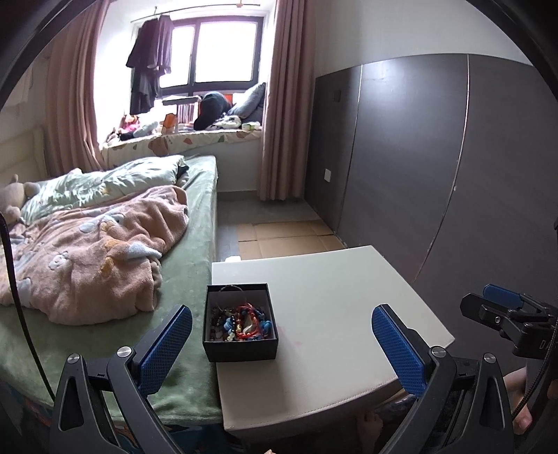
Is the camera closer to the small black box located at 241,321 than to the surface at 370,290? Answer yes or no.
Yes.
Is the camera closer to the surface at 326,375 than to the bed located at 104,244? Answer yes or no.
Yes.
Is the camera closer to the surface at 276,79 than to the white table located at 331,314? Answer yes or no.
No.
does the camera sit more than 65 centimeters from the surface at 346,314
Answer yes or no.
No.
